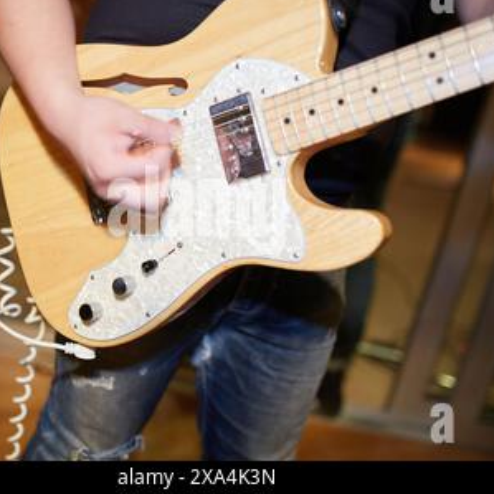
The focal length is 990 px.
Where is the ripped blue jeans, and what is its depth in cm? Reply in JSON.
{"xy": [230, 364], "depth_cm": 114.5}
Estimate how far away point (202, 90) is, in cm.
101.7
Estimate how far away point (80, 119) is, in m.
0.962
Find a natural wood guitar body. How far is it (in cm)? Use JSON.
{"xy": [194, 61], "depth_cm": 101.8}
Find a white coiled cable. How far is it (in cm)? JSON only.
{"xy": [28, 341], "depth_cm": 108.4}
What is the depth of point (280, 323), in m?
1.100
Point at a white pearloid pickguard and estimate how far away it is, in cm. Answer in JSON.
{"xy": [200, 212], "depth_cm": 101.8}
